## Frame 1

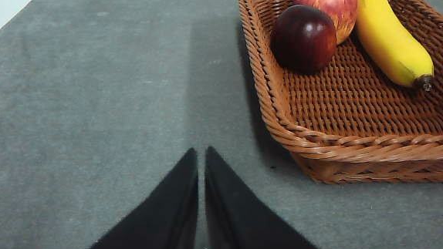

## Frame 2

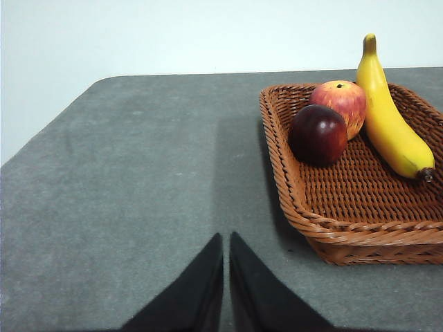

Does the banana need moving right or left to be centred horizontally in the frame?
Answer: left
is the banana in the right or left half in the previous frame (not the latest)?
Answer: right
